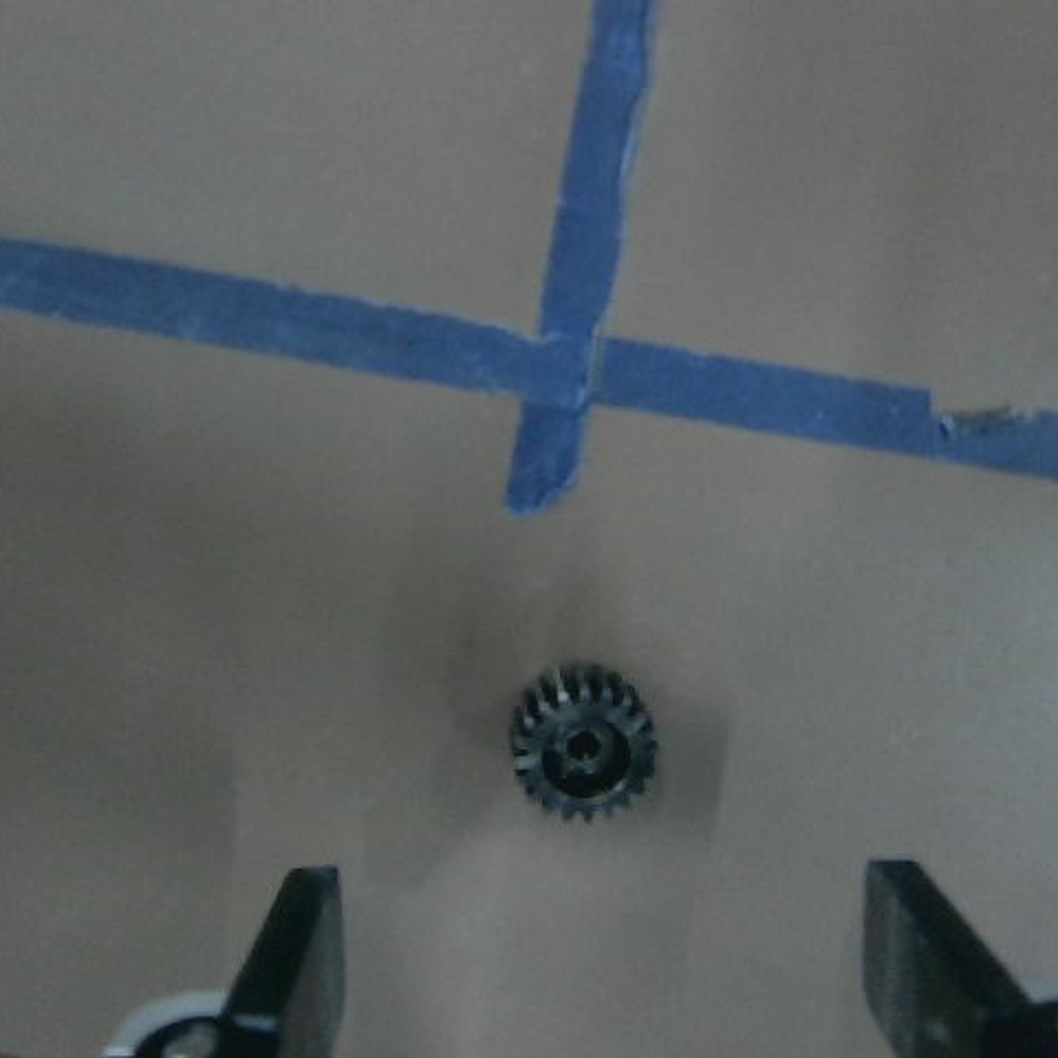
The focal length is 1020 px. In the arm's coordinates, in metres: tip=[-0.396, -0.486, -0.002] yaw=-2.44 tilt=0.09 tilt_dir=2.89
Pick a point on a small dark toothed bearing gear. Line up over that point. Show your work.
Small dark toothed bearing gear: at (585, 732)
Going straight down, the gripper lands at: (593, 876)
Error right in the picture ~ -0.002 m
Error up in the picture ~ 0.028 m
Picture right, in the arm's axes = (cos(yaw), sin(yaw)) = (cos(-2.44), sin(-2.44)) = (-0.764, -0.645)
Picture up, in the arm's axes = (-sin(yaw), cos(yaw)) = (0.645, -0.764)
Move = error right * picture right + error up * picture up = -0.002 * (-0.764, -0.645) + 0.028 * (0.645, -0.764) = (0.020, -0.020) m
Target = tip + move = (-0.396, -0.486) + (0.020, -0.020) = (-0.376, -0.506) m
Length of the move = sqrt(0.020**2 + (-0.020)**2) = 0.028 m
Lined up before the move (within 0.02 m)? 0.028 >= 0.02, so no
